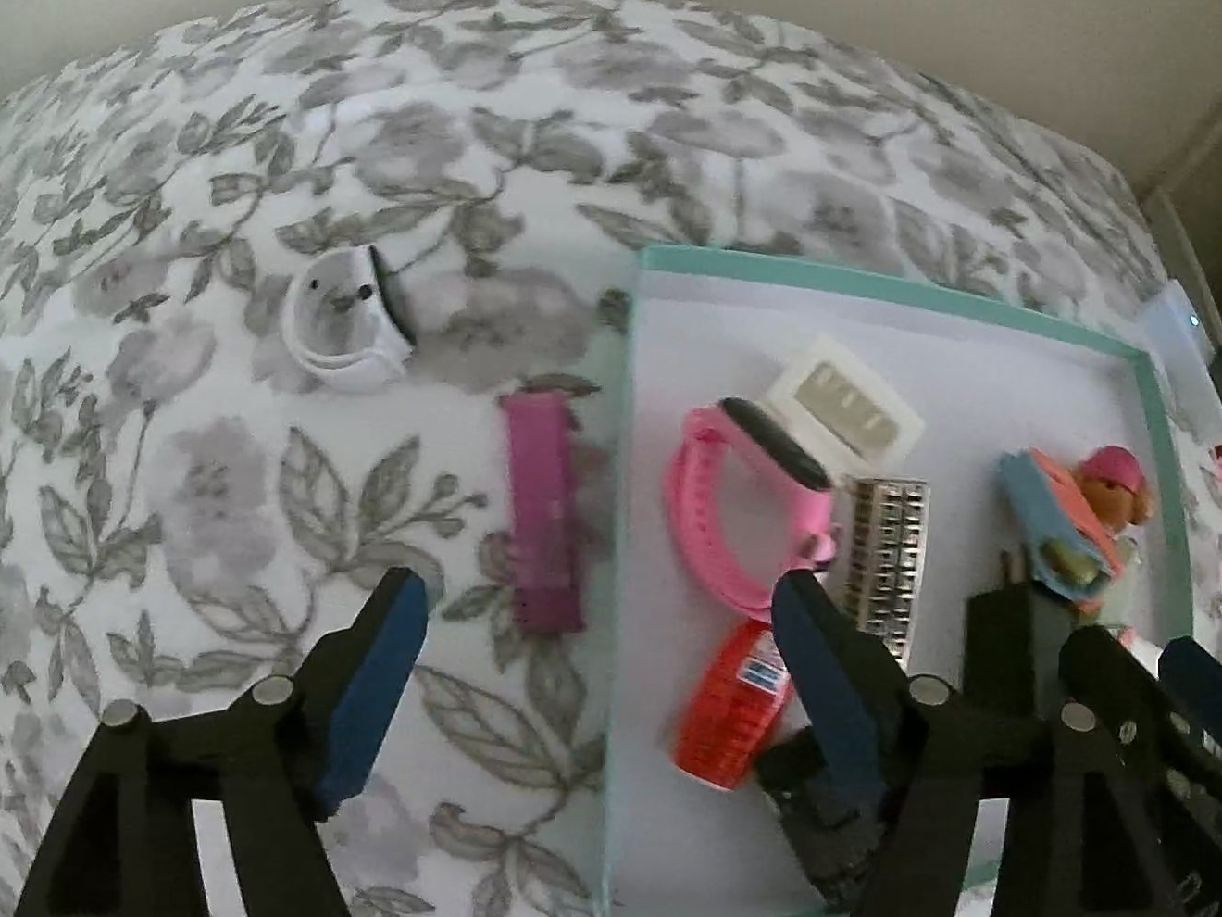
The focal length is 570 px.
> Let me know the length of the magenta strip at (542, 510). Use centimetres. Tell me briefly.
Best guess, 8 cm.
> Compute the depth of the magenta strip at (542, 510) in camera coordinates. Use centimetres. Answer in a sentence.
The depth is 18 cm.
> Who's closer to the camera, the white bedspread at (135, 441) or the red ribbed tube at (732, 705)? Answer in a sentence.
The red ribbed tube is closer.
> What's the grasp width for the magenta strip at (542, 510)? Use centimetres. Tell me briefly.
About 2 cm across.
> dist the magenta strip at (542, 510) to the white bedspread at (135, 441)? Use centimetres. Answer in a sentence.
My estimate is 18 cm.
